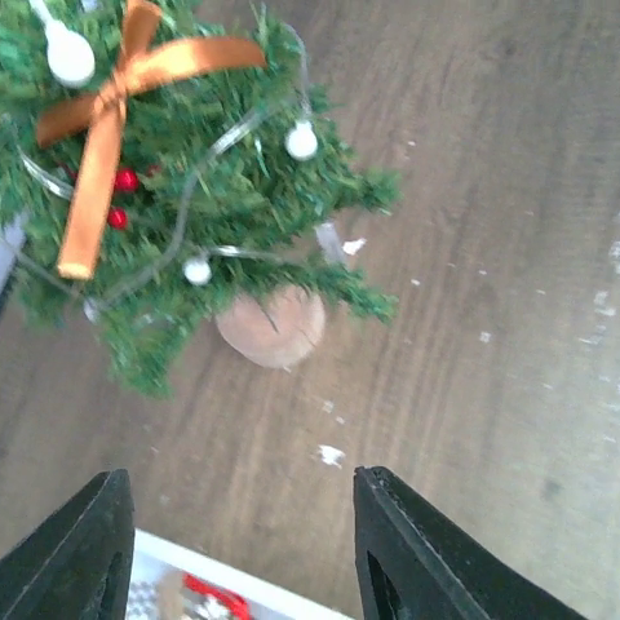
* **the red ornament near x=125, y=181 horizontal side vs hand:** left
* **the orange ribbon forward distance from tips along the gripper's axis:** 150 mm
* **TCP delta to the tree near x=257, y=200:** right: 8 mm; up: 20 mm; forward: 164 mm
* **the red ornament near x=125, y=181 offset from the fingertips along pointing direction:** 153 mm
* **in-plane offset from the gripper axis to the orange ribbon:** left: 22 mm; up: 80 mm
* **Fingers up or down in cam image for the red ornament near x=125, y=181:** up
